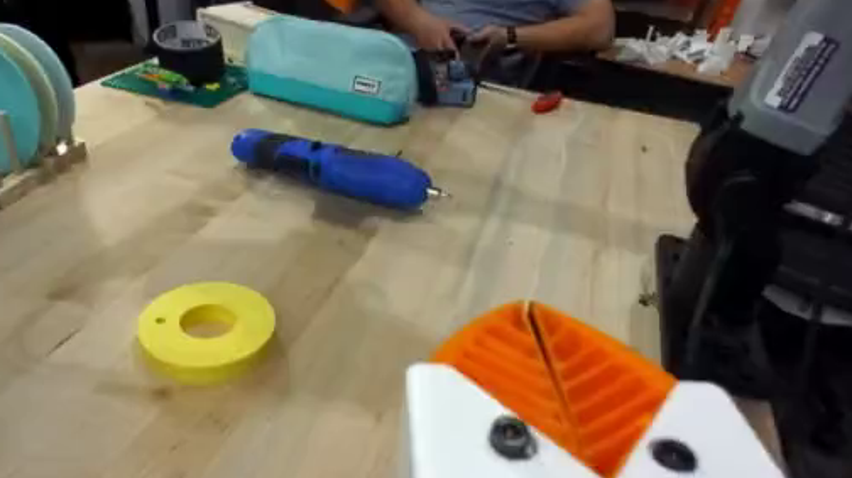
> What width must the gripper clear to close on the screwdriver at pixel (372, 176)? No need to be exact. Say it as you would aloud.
Forty-three millimetres
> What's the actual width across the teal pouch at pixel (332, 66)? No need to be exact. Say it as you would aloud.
One hundred one millimetres
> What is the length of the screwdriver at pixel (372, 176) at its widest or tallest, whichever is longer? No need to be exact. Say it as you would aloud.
Two hundred twenty-three millimetres
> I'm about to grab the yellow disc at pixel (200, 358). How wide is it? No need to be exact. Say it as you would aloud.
Eighty-five millimetres
